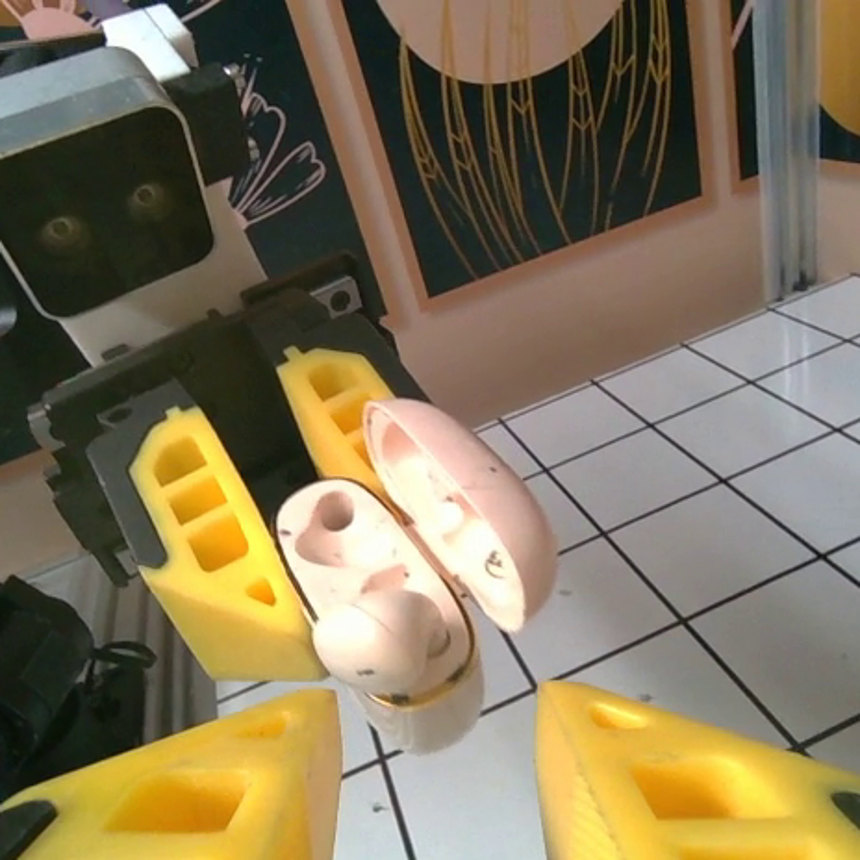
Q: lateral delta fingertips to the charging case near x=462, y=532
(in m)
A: right 0.005
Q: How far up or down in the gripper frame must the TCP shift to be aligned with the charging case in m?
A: up 0.005
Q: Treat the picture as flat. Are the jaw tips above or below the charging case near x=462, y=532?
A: below
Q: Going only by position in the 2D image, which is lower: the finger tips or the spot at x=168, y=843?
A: the spot at x=168, y=843
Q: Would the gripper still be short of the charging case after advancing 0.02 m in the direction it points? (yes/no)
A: yes
